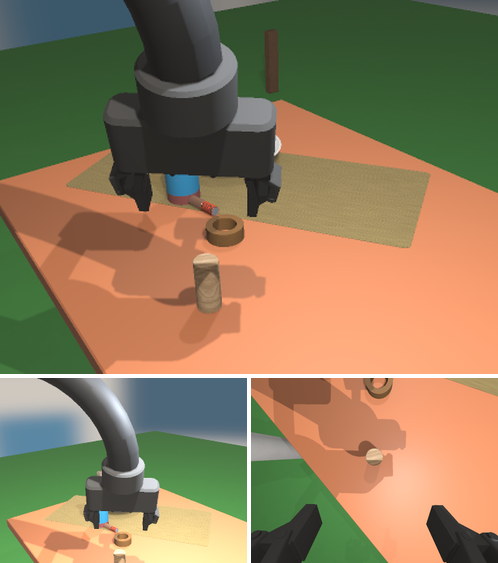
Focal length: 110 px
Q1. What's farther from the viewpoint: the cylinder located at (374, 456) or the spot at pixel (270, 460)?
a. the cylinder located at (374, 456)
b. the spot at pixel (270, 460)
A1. b.

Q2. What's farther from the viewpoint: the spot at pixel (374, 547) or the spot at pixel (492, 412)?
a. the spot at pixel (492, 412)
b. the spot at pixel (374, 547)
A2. b.

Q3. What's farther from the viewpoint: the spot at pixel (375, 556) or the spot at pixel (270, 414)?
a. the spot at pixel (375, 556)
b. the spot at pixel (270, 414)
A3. a.

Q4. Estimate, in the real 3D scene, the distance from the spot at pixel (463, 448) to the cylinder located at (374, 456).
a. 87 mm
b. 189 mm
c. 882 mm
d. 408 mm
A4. b.

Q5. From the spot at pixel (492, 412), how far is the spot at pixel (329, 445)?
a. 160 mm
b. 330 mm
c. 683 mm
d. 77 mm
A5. b.

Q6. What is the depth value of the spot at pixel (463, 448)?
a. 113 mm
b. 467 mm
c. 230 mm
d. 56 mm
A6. c.

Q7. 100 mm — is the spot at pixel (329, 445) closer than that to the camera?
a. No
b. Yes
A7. a.

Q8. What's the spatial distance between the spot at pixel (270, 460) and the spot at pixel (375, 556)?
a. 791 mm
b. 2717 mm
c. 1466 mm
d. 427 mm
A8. c.

